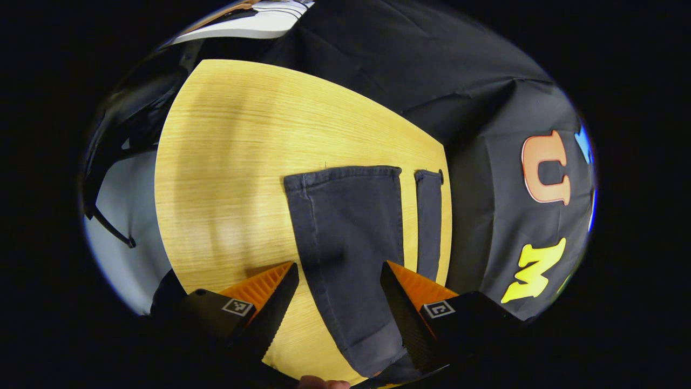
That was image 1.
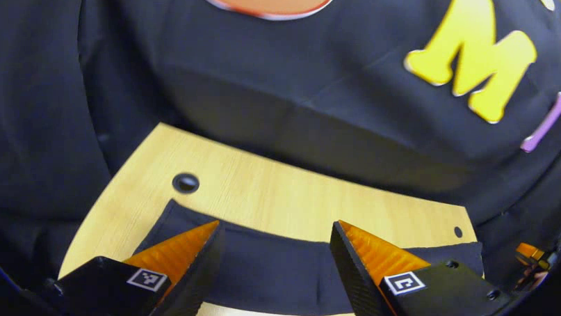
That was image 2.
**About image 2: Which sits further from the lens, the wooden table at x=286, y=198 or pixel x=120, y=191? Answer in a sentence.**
Out of pixel x=120, y=191 and the wooden table at x=286, y=198, the one further from the camera is the wooden table at x=286, y=198.

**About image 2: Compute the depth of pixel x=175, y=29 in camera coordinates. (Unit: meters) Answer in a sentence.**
From where the picture was taken, pixel x=175, y=29 is about 0.320 m away.

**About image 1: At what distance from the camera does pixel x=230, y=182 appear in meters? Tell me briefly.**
Pixel x=230, y=182 appears at a camera distance of 0.108 m.

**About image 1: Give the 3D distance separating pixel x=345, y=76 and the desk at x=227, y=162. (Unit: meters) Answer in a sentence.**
distance from pixel x=345, y=76 to the desk at x=227, y=162 is roughly 0.669 m

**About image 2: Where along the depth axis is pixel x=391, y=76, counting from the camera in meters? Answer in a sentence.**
Seen from the camera, pixel x=391, y=76 lies at a depth of 0.348 m.

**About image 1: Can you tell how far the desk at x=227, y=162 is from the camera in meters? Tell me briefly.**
The camera depth at the desk at x=227, y=162 is 0.105 m.

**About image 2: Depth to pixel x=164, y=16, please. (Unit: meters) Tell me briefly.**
Measured from the camera, pixel x=164, y=16 is 0.299 m away.

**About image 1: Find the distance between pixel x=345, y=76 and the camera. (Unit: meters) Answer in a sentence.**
The estimated depth of pixel x=345, y=76 from the camera is 0.521 m.

